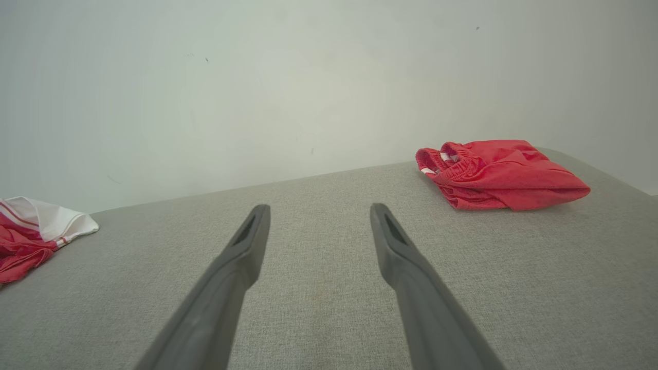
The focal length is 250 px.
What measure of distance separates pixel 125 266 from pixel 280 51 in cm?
45.5

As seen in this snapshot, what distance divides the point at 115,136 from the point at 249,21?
1.432 ft

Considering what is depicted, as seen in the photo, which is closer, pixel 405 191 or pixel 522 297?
pixel 522 297

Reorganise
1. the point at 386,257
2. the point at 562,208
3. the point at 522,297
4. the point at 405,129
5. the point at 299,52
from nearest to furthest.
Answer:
the point at 386,257, the point at 522,297, the point at 562,208, the point at 299,52, the point at 405,129

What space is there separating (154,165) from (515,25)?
858 mm

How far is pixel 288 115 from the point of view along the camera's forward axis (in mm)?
568

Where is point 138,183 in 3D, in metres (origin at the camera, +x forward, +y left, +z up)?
(0.659, 0.505, 0.001)

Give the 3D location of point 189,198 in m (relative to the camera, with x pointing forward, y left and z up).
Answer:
(0.477, 0.264, -0.028)

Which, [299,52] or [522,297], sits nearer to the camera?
[522,297]

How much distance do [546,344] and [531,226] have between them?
127 mm

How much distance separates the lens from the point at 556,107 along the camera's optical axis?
1.721ft

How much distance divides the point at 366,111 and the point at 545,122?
0.40m

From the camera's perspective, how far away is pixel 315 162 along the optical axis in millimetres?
615

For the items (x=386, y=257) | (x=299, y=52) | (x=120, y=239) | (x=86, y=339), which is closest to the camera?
(x=386, y=257)

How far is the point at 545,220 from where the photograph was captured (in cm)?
25.4

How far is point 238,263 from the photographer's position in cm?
8.1

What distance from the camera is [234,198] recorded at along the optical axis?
1.415 feet

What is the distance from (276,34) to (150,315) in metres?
0.51

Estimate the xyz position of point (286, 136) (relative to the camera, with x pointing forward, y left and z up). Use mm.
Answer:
(590, 98, 110)

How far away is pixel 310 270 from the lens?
24.9cm

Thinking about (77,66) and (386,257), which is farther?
(77,66)

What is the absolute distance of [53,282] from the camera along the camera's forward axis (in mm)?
309

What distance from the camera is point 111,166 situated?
0.64m
